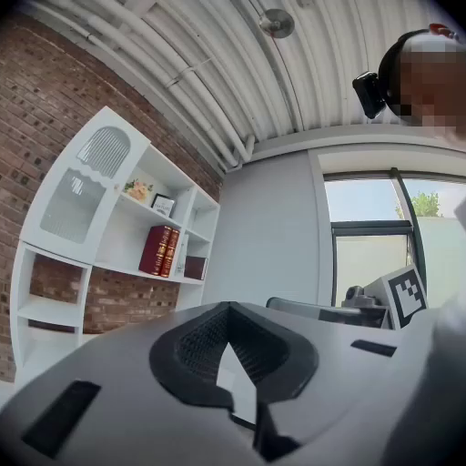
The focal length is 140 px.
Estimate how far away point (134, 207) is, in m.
0.62
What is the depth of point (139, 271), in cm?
63.0
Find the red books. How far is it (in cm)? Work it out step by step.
Position in the image: (161, 251)
Edges: (152, 274), (165, 225)
Apparent size = √((165 − 152)² + (274 − 225)²) = 51 px
Physical size ≈ 26.4 cm
Depth = focal length × physical size / apparent size = 140 × 26.4 / 51 = 72.5 cm
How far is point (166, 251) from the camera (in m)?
0.71
